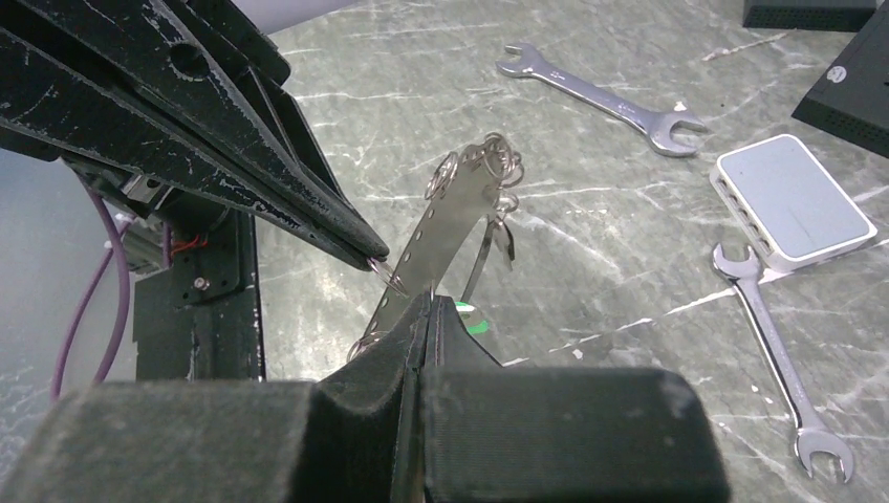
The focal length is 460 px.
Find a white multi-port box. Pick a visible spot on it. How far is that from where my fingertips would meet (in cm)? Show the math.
Where the fingertips would meet: pixel (435, 306), depth ~ 14.9 cm
White multi-port box: pixel (804, 220), depth ~ 34.0 cm
Ahead = object depth - fingertip depth = 34.0 - 14.9 = 19.1 cm
Right of the fingertips ~ 27.2 cm
Down from the fingertips ~ -4.1 cm
Straight-line distance = sqrt(ahead**2 + right**2 + down**2) = sqrt(19.1**2 + 27.2**2 + (-4.1)**2) = 33.5 cm
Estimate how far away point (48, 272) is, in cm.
48.3
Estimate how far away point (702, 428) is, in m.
0.032
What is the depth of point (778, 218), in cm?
34.5
